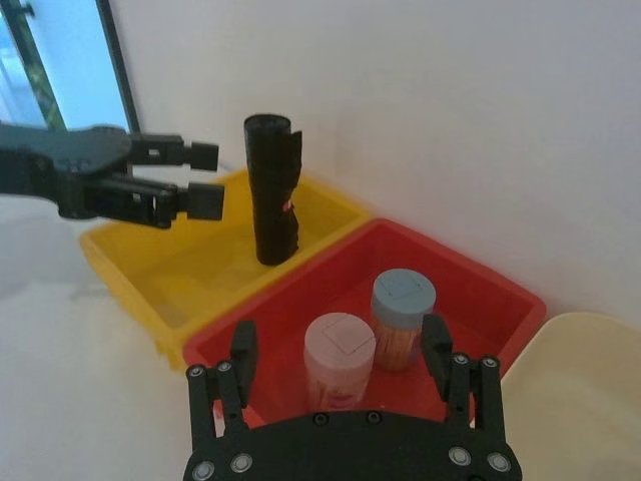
nearest to cam (the point at <355, 143>|the point at <271, 318>)	The point at <271, 318>
nearest to cam (the point at <622, 377>|the point at <354, 139>)	The point at <622, 377>
nearest to cam (the point at <245, 220>|the point at <85, 399>)	The point at <85, 399>
viewer distance to the point at <135, 398>	0.347 m
